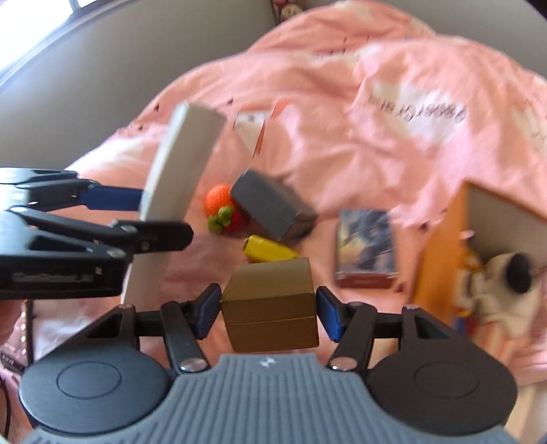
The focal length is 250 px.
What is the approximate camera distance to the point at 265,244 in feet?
0.794

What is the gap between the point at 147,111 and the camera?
43.6cm

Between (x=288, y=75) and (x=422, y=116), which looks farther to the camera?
(x=288, y=75)

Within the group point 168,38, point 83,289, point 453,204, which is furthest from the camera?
point 168,38

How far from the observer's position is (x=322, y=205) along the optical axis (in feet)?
0.961

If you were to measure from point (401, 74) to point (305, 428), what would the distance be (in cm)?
49.5

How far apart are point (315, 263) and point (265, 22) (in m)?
2.019

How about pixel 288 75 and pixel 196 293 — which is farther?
pixel 288 75

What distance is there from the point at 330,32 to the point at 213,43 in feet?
3.553

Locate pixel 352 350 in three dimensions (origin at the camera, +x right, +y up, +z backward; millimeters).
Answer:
(23, -34, -63)

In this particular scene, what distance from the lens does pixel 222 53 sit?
1.361m

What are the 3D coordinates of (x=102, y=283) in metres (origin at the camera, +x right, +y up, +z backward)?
(-0.065, -0.021, -0.083)

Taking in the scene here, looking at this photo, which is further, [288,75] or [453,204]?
[288,75]

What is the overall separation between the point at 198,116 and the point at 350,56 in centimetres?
50.7

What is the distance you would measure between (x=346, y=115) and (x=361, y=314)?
0.369 metres

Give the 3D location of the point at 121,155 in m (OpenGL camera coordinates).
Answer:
(-0.177, 0.089, -0.261)

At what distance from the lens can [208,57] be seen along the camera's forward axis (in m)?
1.291

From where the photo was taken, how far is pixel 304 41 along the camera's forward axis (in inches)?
20.73

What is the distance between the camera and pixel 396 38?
0.555 meters

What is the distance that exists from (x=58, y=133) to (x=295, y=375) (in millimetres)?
1375

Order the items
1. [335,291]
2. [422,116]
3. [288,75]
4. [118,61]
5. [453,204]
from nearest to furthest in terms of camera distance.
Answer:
[453,204], [335,291], [422,116], [288,75], [118,61]

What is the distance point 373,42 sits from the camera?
543 mm

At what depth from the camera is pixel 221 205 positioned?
26.4 cm
